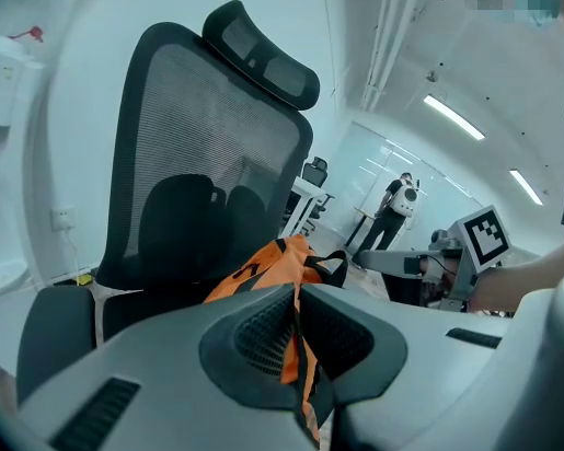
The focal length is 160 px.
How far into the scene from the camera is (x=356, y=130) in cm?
296.3

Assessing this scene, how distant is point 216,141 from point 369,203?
139.55 inches

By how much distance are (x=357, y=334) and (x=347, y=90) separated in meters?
3.604

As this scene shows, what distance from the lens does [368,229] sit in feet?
9.705

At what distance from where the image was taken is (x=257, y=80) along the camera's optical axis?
1.052 feet

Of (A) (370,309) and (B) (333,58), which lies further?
(B) (333,58)

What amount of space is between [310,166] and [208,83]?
94.65 inches

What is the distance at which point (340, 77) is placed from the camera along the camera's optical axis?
1.743 meters

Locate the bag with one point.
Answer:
[257, 269]

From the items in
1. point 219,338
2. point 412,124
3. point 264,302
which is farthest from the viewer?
point 412,124

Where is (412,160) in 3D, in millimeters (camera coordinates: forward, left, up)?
(2756, -2795, 1347)

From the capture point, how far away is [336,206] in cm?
344.7

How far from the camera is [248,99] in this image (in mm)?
330

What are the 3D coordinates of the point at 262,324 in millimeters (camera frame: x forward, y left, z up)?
(77, 10, -49)

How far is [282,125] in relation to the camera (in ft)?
1.393

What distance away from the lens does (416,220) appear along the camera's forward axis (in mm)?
2995

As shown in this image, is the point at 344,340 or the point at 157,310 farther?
the point at 157,310

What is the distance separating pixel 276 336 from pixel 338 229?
367.3cm
